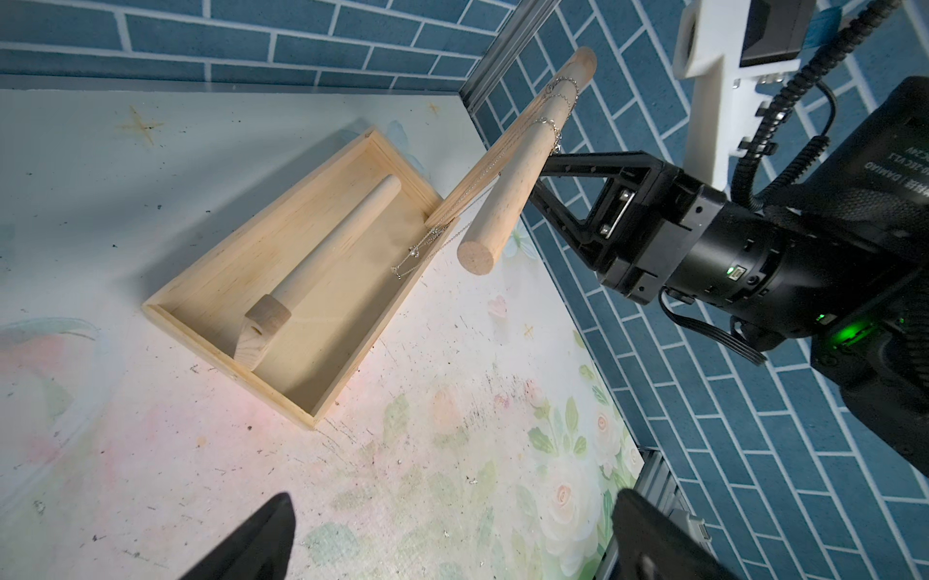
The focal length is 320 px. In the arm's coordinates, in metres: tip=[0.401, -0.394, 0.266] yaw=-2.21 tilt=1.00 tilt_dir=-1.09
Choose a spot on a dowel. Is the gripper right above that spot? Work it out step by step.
Dowel: pixel (269, 315)
Where the gripper would land: (290, 468)
Gap right in the image ~ -0.051 m
Gap up in the image ~ 0.073 m
Image right, in the arm's axes = (cos(yaw), sin(yaw)) = (cos(-2.21), sin(-2.21)) = (-0.597, -0.803)
Image up, in the arm's axes = (-sin(yaw), cos(yaw)) = (0.803, -0.597)
Move = gap right * image right + gap up * image up = -0.051 * (-0.597, -0.803) + 0.073 * (0.803, -0.597) = (0.089, -0.003) m
New position = tip + move = (0.401, -0.394) + (0.089, -0.003) = (0.490, -0.397) m
Length of the move = sqrt(0.089**2 + (-0.003)**2) = 0.089 m
Lined up (within 0.02 m)? 0.089 >= 0.02, so no
